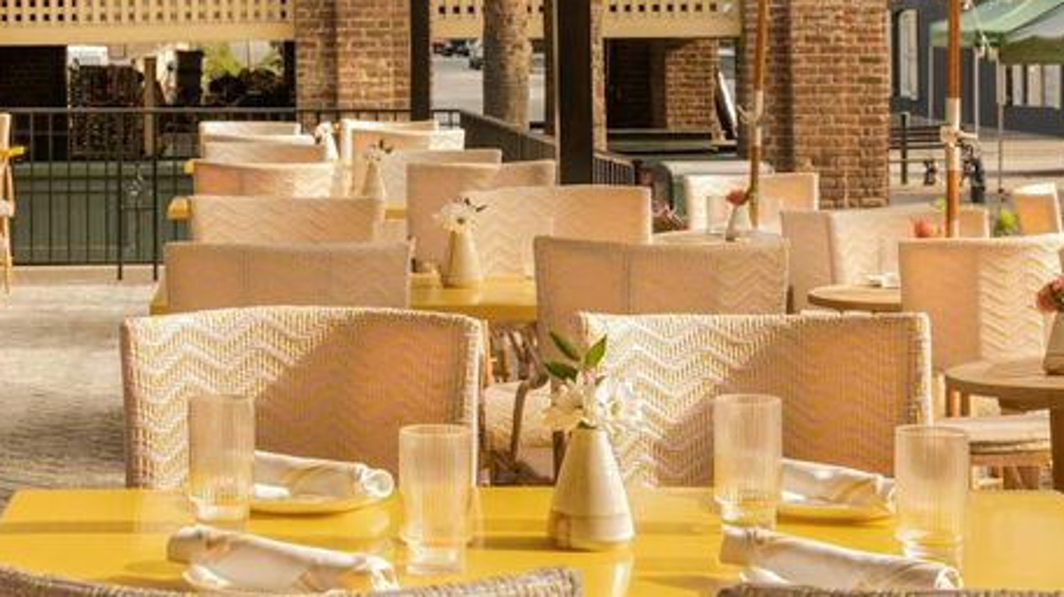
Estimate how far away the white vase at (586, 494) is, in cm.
299.6
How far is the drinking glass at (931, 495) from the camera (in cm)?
285.4
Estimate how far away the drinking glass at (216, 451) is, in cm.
300.4
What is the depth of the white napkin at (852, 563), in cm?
267.4
